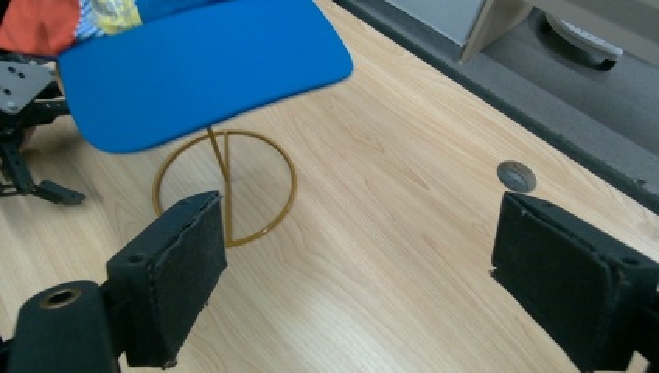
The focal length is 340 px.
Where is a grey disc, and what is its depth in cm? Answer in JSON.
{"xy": [516, 176], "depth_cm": 42.2}
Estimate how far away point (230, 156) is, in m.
0.41
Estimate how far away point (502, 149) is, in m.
0.44
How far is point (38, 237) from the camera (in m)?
0.34
